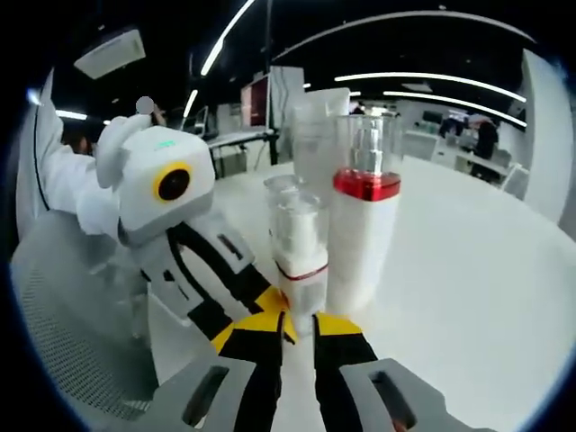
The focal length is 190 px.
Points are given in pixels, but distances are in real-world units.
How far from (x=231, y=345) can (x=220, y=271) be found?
3.09 inches

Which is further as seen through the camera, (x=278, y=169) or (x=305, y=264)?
(x=278, y=169)

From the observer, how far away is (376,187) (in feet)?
0.33

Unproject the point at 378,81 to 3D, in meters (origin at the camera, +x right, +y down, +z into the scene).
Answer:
(2.091, -3.809, 3.675)

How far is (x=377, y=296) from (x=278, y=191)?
6.12 inches

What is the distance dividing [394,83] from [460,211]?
527.9 cm

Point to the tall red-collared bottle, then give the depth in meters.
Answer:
(364,211), 0.107 meters

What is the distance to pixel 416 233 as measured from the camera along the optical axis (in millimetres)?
274

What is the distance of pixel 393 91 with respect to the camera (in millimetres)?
3613

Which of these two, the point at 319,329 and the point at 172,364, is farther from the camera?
the point at 172,364

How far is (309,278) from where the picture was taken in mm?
110

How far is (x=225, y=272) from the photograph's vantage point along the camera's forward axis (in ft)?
0.44

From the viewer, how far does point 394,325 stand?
5.82 inches

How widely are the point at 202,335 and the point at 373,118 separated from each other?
225 mm

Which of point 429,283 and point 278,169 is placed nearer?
point 429,283

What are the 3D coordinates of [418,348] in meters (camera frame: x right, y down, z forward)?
(0.107, 0.112, 0.120)

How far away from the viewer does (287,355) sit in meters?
0.13

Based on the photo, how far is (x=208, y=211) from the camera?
144mm
